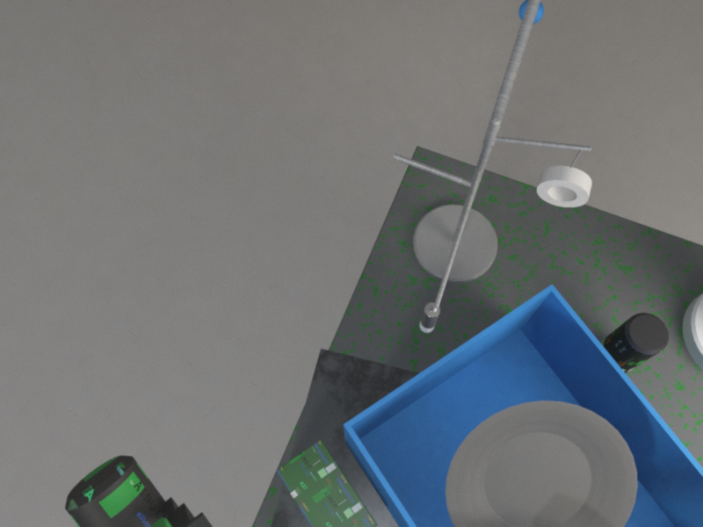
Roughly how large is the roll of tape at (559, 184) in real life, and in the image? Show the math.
Real size ≈ 5.5 cm
Endpoints: (539, 180), (589, 192)
Size in the image = √((589 - 539)² + (192 - 180)²) = 51 px
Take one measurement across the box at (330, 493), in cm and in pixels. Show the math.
Real size ≈ 6.4 cm
Endpoints: (303, 512), (348, 482)
Size in the image = √((348 - 303)² + (512 - 482)²) = 54 px
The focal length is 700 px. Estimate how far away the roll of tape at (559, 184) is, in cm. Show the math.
Distance from the camera = focal length · real size / size in the image = 700 · 5.5 / 51 = 75.5 cm
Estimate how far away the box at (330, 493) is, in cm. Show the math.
Distance from the camera = focal length · real size / size in the image = 700 · 6.4 / 54 = 83.0 cm
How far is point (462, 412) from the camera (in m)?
0.947
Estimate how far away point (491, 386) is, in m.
0.959
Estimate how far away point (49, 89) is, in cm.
200.3
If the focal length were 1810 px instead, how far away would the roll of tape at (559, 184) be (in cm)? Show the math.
Distance from the camera = focal length · real size / size in the image = 1810 · 5.5 / 51 = 195.2 cm
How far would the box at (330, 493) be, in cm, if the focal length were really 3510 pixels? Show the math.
Distance from the camera = focal length · real size / size in the image = 3510 · 6.4 / 54 = 416.0 cm
